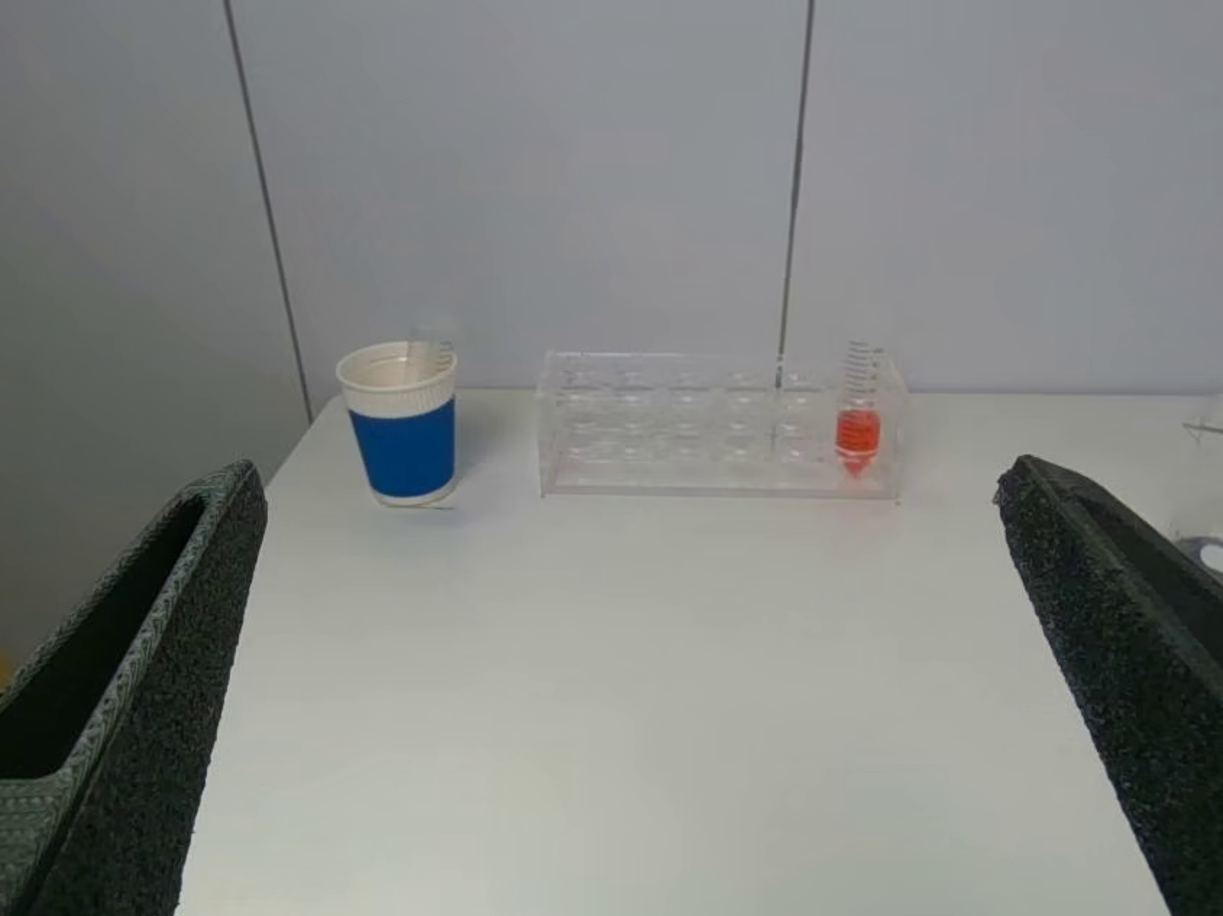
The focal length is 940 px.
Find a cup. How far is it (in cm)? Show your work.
Location: (401, 407)
Opposite edges: (396, 342), (396, 505)
Apparent size = 505 - 342 = 163 px
Physical size ≈ 11.1 cm
Depth = focal length × physical size / apparent size = 940 × 11.1 / 163 = 64.0 cm
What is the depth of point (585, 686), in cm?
48.2
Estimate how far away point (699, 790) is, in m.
0.423
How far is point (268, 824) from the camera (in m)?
0.420
